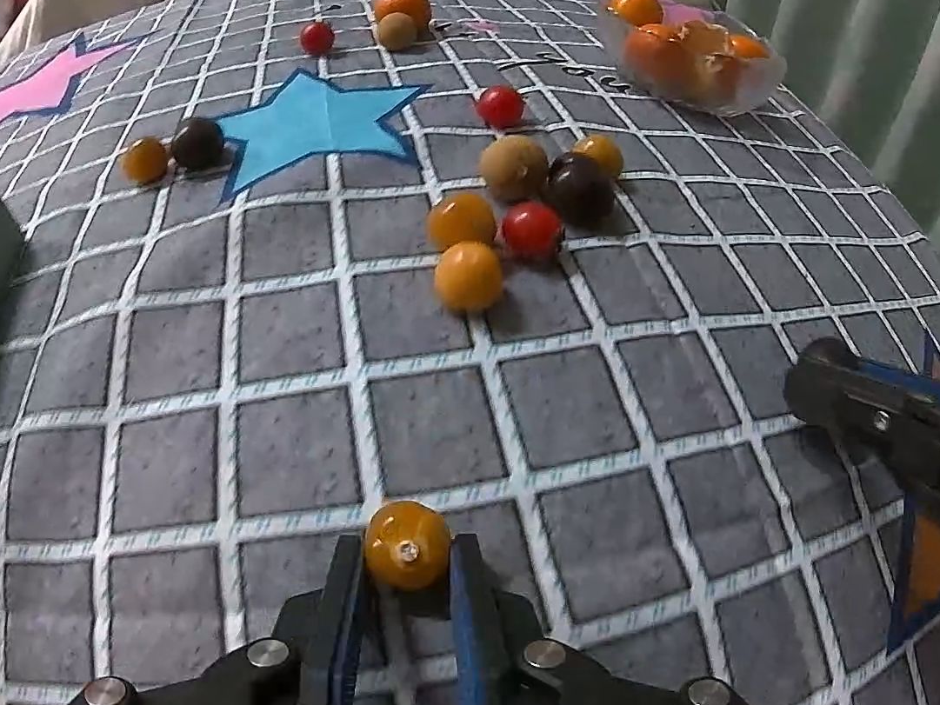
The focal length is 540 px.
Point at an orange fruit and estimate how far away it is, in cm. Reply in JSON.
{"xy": [404, 539], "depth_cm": 11.3}
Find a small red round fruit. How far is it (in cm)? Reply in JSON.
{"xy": [530, 229], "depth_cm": 17.0}
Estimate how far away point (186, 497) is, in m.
0.14
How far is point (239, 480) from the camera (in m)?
0.14
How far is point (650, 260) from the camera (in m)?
0.18
